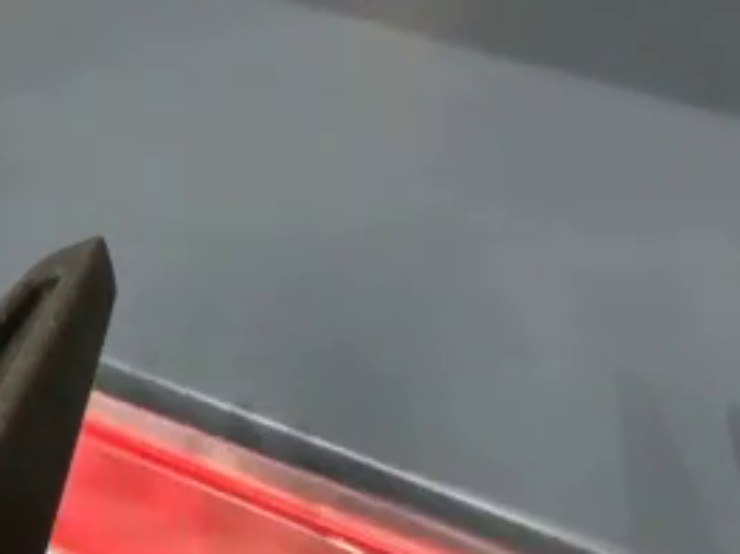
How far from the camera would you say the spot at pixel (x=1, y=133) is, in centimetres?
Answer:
22.9 centimetres
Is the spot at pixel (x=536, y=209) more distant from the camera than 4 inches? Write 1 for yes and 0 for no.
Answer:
1
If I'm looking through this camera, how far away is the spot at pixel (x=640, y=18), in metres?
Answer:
0.252 metres
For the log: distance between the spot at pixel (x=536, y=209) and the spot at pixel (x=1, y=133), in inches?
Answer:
5.1 inches
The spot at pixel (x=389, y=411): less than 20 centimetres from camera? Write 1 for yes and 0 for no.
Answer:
1
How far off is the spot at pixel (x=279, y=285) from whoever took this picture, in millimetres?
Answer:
195 millimetres
